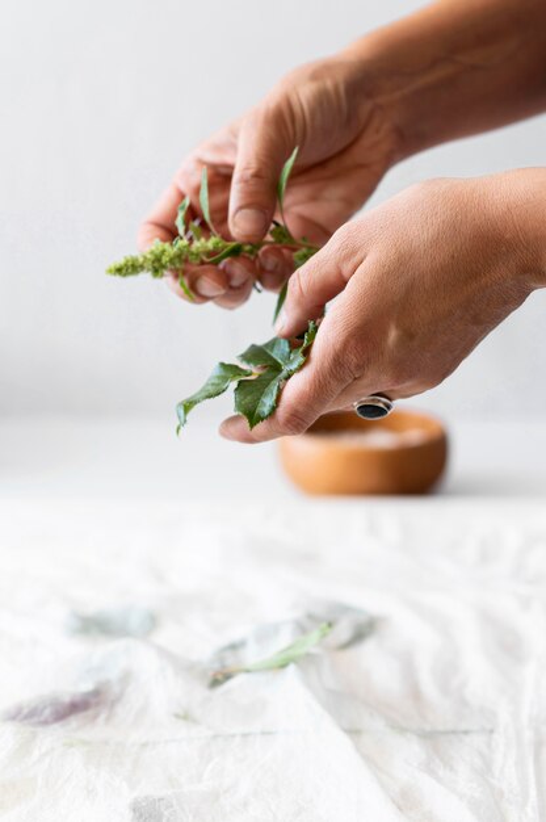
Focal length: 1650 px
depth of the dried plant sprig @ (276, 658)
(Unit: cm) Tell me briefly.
82.7 cm.
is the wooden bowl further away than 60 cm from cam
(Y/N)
Y
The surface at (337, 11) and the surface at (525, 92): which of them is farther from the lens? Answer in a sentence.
The surface at (337, 11) is further away.
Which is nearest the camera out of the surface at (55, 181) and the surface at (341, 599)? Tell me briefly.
Looks like the surface at (341, 599).
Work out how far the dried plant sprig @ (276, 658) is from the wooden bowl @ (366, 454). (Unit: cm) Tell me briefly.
Roughly 40.5 cm.
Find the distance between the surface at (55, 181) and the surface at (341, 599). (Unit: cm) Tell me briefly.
About 68.4 cm apart.
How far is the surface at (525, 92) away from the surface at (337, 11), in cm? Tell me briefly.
Somewhere around 46.7 cm.
